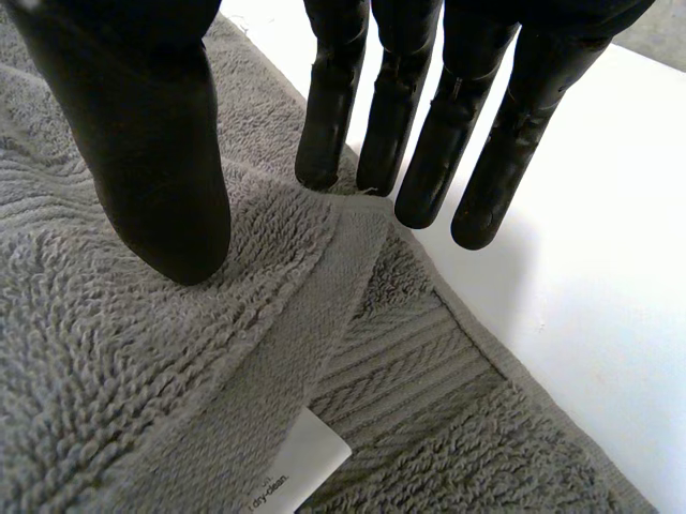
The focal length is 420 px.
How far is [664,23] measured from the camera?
1.418ft

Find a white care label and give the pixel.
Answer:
(283, 478)
